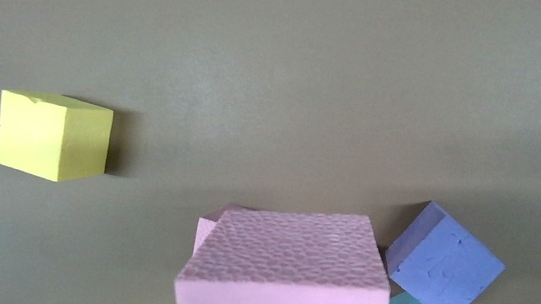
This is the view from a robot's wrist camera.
Query: What does the purple block at (436, 260) measure across, in metres? Number only.
Result: 0.072
Query: Say which is more distant from the camera: the pink block at (276, 285) or the yellow block at (52, 135).
Result: yellow block
Query: How far apart, point to point, are the purple block at (436, 260) and the pink block at (276, 285), in metres? Number only.
Result: 0.204
